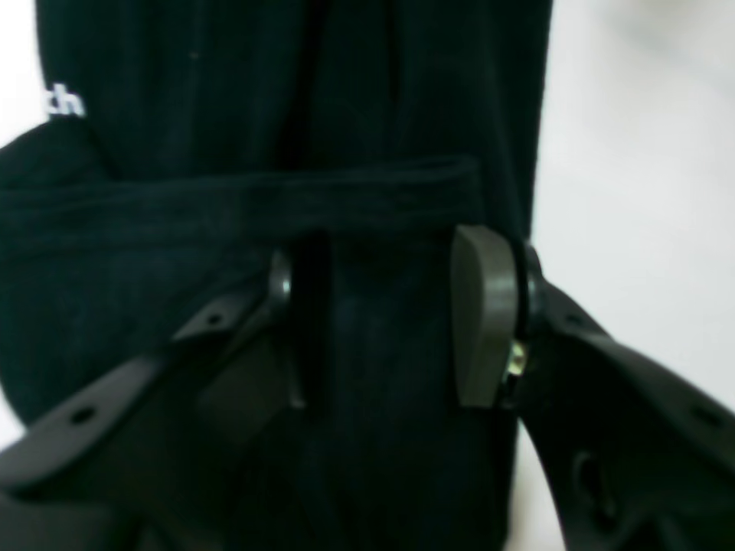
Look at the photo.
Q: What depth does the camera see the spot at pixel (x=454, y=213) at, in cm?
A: Roughly 12.4 centimeters
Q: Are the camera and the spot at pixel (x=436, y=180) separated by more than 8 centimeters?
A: Yes
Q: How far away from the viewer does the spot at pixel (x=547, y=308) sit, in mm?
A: Roughly 85 millimeters
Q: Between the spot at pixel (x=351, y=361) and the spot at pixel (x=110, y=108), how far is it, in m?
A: Roughly 0.102 meters
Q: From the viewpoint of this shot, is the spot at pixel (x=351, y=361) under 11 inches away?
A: Yes
